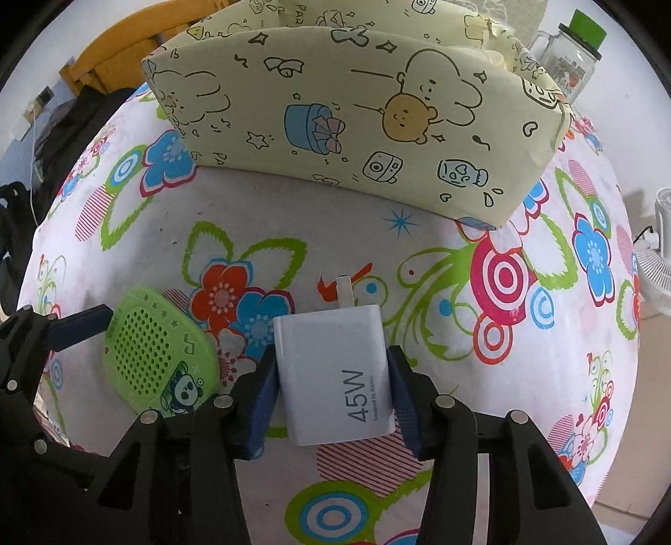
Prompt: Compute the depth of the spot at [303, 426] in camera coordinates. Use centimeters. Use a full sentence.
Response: Relative to the camera, the spot at [303, 426] sits at a depth of 9.2 cm.

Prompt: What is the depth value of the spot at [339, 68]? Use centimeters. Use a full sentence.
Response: Along the camera's viewing axis, the spot at [339, 68] is 6.5 cm out.

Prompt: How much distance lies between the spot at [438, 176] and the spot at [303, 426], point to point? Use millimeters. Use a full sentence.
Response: The distance separating the spot at [438, 176] and the spot at [303, 426] is roughly 122 mm.

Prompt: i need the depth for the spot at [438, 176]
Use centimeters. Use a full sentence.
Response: The spot at [438, 176] is at a depth of 10.3 cm.

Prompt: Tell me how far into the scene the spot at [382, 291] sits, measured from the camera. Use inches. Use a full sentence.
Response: Looking through the camera, the spot at [382, 291] is about 5.2 in away.

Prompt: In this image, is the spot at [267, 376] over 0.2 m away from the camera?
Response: no

